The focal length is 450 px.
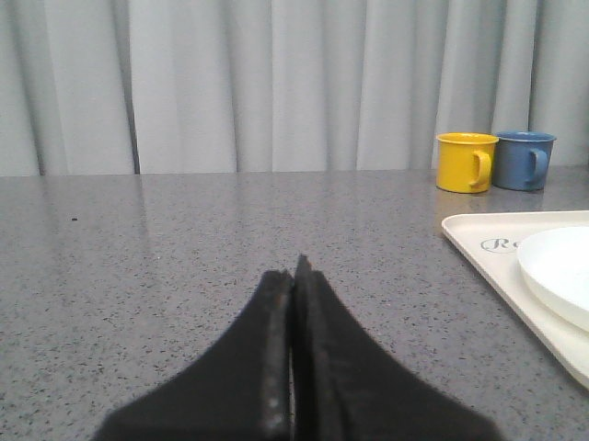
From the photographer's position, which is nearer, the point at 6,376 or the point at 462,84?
the point at 6,376

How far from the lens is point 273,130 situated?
2.297 ft

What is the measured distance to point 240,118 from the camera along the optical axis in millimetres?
704

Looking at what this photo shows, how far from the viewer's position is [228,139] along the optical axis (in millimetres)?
700

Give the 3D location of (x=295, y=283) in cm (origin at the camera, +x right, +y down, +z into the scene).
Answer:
(0.0, 2.2, 11.9)

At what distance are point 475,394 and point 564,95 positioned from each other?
1.976ft

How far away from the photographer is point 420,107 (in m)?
0.70

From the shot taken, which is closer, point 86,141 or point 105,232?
point 105,232

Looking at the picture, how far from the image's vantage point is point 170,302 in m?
0.33

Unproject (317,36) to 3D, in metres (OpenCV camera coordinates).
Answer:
(0.032, -0.238, 0.658)

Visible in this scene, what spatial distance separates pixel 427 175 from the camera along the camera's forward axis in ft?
2.27

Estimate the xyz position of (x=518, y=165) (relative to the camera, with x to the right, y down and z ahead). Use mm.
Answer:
(291, -45, 592)

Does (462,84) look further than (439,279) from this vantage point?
Yes

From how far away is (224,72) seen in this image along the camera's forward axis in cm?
66.9

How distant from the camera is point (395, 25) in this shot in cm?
65.8

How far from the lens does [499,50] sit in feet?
2.22

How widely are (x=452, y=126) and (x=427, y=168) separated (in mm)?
78

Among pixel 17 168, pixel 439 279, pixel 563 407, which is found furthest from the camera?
pixel 17 168

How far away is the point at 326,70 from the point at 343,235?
325 millimetres

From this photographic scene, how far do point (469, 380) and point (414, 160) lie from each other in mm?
518

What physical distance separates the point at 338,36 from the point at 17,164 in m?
0.52

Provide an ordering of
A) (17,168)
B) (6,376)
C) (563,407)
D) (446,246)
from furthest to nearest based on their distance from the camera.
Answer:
(17,168)
(446,246)
(6,376)
(563,407)

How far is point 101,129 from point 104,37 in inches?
5.23
